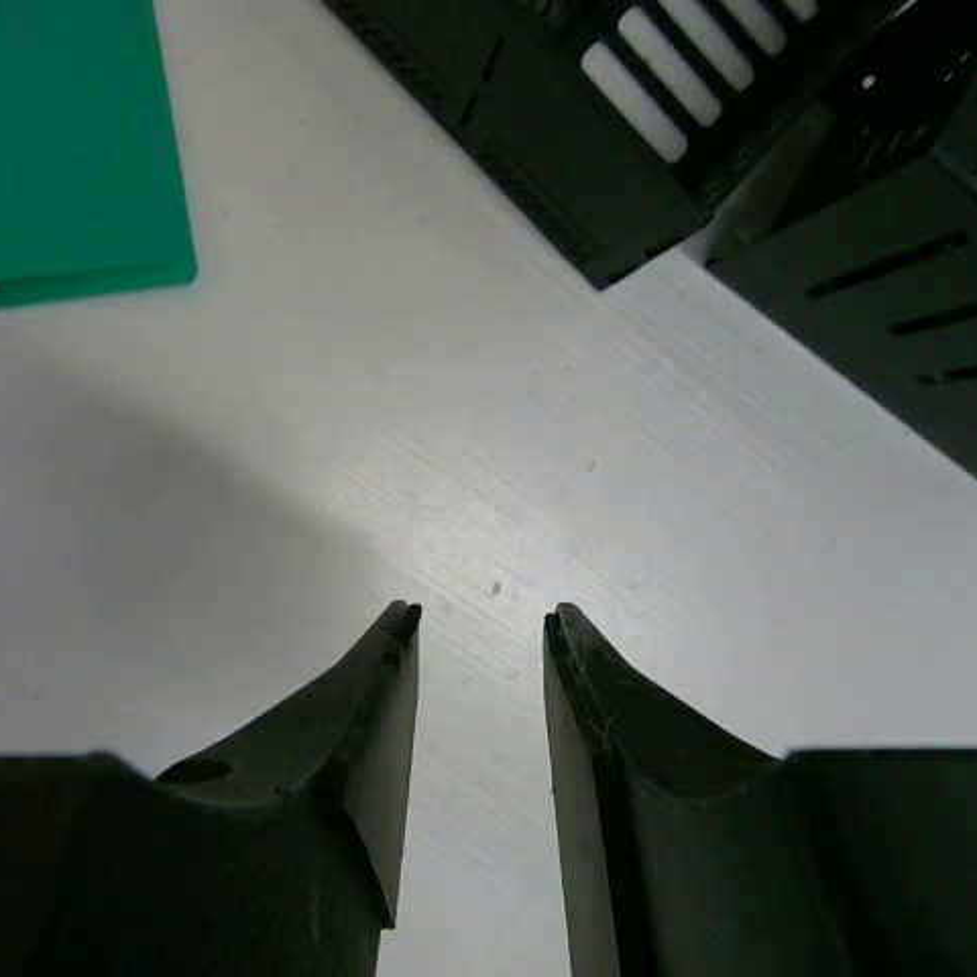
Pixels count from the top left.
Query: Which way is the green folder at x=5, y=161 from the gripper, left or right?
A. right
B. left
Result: B. left
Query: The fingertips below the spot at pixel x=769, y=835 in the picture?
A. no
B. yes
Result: A. no
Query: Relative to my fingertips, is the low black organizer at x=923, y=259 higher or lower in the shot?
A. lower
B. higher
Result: B. higher
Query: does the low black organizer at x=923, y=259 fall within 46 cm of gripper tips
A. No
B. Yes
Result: B. Yes
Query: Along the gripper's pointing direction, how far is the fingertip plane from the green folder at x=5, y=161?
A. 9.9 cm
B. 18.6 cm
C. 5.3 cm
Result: B. 18.6 cm
